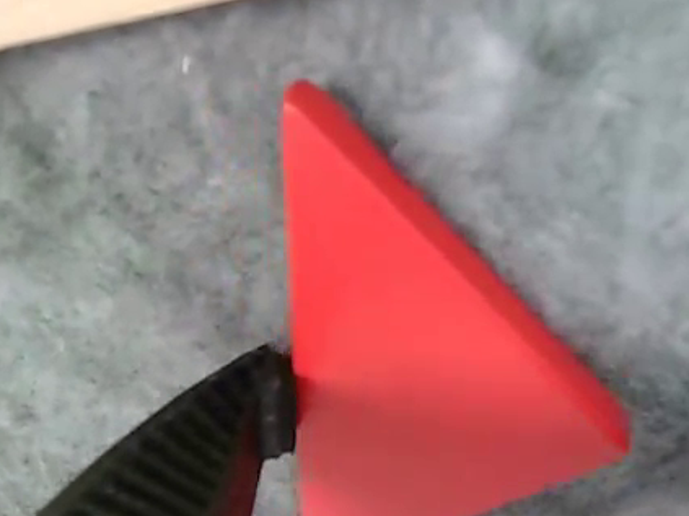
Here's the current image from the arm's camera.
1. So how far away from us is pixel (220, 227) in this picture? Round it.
Approx. 12 cm.
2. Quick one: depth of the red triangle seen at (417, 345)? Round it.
Approx. 11 cm.
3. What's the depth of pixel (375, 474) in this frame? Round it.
Approx. 13 cm.
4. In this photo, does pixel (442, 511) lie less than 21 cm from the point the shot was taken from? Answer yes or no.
Yes.
